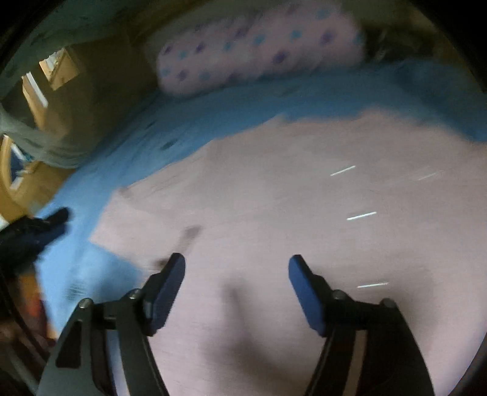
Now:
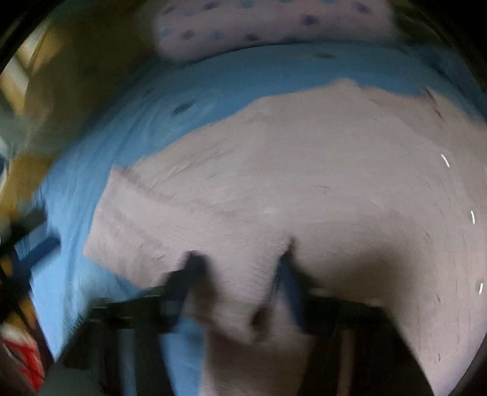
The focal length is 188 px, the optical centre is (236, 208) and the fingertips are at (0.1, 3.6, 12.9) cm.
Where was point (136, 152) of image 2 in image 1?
[133, 177]
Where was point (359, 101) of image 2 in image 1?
[273, 136]
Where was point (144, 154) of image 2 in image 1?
[138, 179]
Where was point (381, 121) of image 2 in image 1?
[284, 151]
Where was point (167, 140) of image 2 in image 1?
[153, 170]
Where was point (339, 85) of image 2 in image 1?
[267, 123]
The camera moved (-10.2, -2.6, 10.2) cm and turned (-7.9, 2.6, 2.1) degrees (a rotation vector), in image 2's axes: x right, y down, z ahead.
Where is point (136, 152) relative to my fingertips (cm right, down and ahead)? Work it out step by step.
In image 1: (133, 177)
Lens distortion: too large to triangulate
Depth ≈ 27.9 cm
Right of the camera ≈ -17.1 cm
Down from the camera ≈ -9.6 cm
From the fingertips = (right, down, depth) - fingertips = (-17.1, -9.6, 27.9) - (0.1, 3.6, 12.9) = (-17.2, -13.2, 15.0) cm
Would the fingertips close on that exact spot? no
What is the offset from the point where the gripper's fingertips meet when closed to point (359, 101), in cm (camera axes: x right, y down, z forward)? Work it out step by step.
In image 1: (273, 136)
Lens distortion: too large to triangulate
Depth ≈ 15.9 cm
Right of the camera ≈ 14.6 cm
Down from the camera ≈ -12.7 cm
From the fingertips = (right, down, depth) - fingertips = (14.6, -12.7, 15.9) - (0.1, 3.6, 12.9) = (14.5, -16.3, 3.0) cm
Would the fingertips close on that exact spot? no
